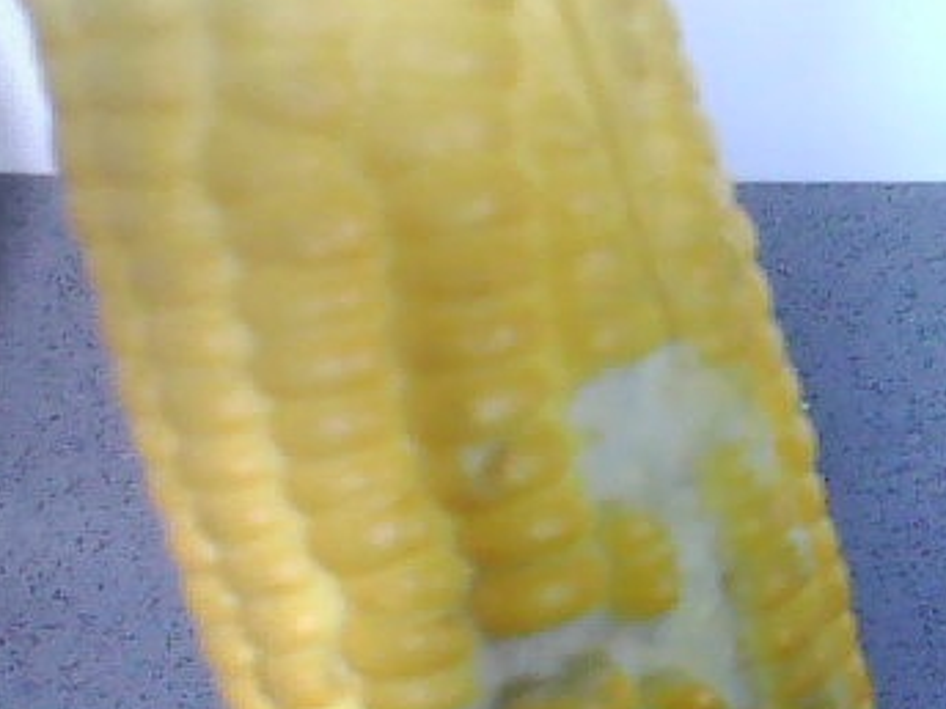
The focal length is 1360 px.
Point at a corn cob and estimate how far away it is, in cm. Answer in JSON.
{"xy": [463, 402], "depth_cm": 8.3}
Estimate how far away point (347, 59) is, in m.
0.078
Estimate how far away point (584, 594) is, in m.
0.088
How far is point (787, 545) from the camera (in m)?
0.095
